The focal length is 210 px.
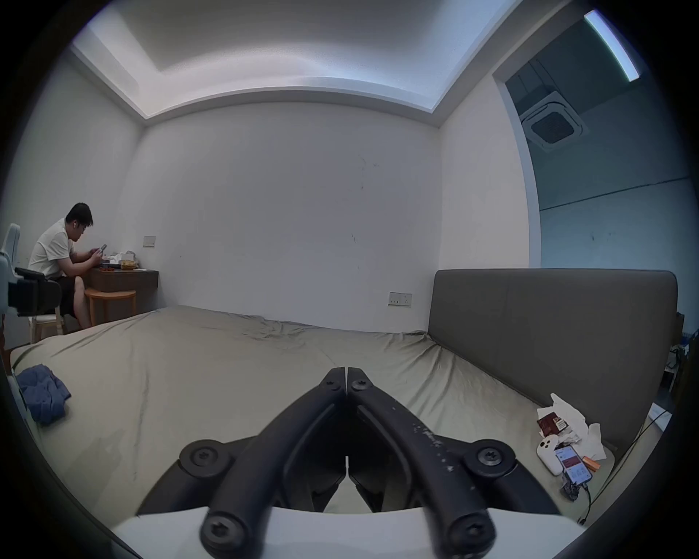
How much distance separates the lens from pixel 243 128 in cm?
129.8

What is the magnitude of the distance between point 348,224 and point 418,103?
130.1cm

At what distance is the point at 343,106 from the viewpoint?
1389 mm

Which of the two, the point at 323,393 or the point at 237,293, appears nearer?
the point at 323,393

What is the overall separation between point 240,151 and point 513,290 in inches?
78.93

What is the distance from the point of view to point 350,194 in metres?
1.429

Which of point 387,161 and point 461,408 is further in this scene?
point 387,161

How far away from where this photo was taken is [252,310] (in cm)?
137.8

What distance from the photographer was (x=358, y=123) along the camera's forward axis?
141.1 centimetres

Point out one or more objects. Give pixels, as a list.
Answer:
- white case (546, 451)
- grey headboard (548, 320)
- phone (573, 468)

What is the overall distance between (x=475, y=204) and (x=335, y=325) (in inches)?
49.15

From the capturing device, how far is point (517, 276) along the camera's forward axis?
2.251 feet

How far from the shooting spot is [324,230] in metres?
1.418

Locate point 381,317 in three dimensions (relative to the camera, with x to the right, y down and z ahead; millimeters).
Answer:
(233, 272, 1476)

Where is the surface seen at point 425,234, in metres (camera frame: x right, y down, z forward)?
(0.580, -0.352, 1.494)

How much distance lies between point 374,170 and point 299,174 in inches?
22.53

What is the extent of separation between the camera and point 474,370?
2.721 feet

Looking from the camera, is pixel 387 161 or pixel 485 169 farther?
pixel 387 161
